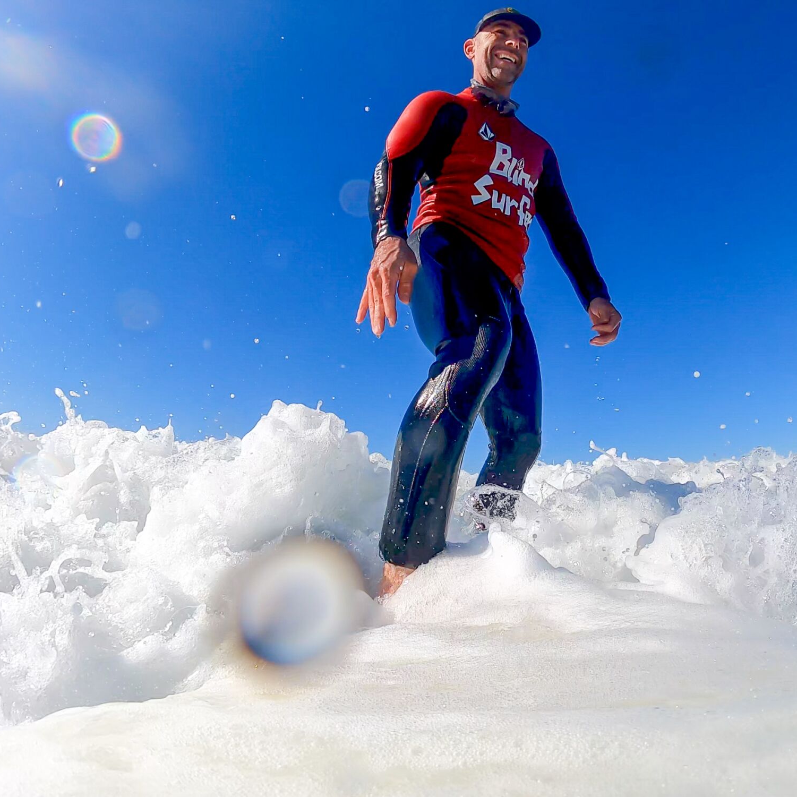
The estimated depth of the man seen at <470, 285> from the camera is 6 feet.
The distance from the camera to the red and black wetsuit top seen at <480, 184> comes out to 7 feet.
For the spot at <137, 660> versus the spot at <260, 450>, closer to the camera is the spot at <137, 660>.
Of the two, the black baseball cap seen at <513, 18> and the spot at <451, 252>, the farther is the black baseball cap seen at <513, 18>.
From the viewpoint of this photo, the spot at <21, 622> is 5 feet away.
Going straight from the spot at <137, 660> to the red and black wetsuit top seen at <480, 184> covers 5 feet.
